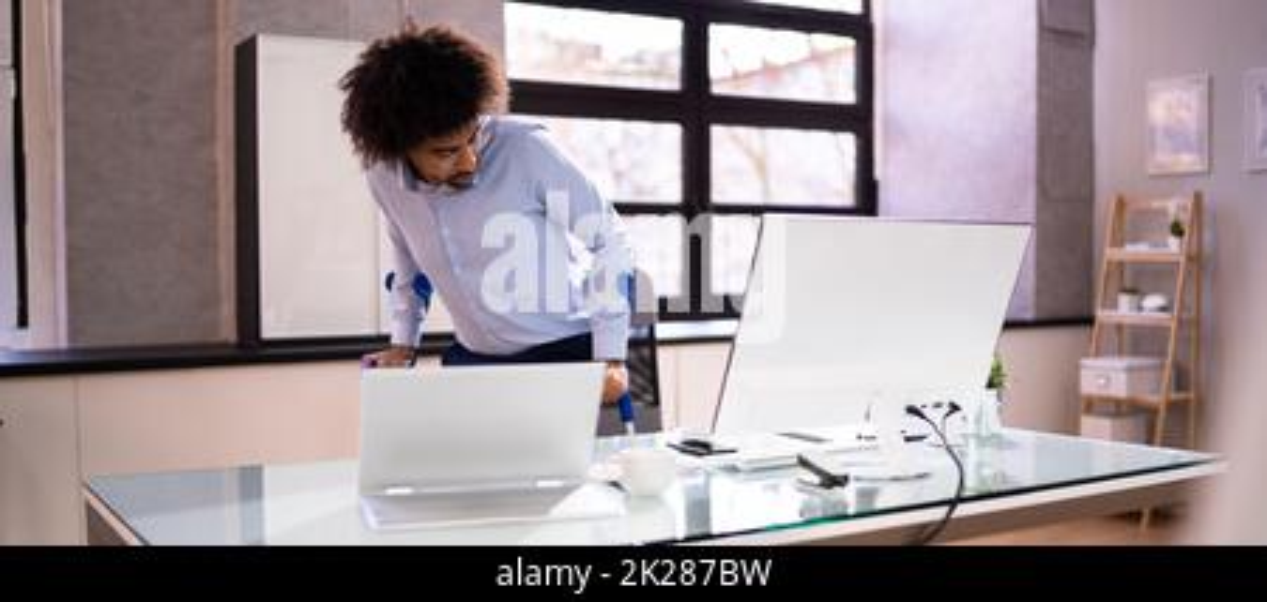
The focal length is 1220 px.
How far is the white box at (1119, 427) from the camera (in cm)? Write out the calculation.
Endpoints: (1079, 428), (1150, 427)
Physical span ≈ 28.4 cm
Span in the image = √((1150 - 1079)² + (428 - 427)²) = 71 px
Depth = focal length · physical span / span in the image = 1220 · 28.4 / 71 = 488.0 cm
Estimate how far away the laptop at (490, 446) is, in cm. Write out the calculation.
Endpoints: (360, 508), (623, 497)
Physical span ≈ 36.3 cm
Span in the image = √((623 - 360)² + (508 - 497)²) = 263 px
Depth = focal length · physical span / span in the image = 1220 · 36.3 / 263 = 168.4 cm
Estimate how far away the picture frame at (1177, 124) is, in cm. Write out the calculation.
Endpoints: (1177, 75), (1178, 175)
Physical span ≈ 39.8 cm
Span in the image = √((1178 - 1177)² + (175 - 75)²) = 100 px
Depth = focal length · physical span / span in the image = 1220 · 39.8 / 100 = 485.6 cm
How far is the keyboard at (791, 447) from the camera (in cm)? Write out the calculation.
Endpoints: (706, 456), (870, 446)
Physical span ≈ 29.4 cm
Span in the image = √((870 - 706)² + (456 - 446)²) = 164 px
Depth = focal length · physical span / span in the image = 1220 · 29.4 / 164 = 218.7 cm
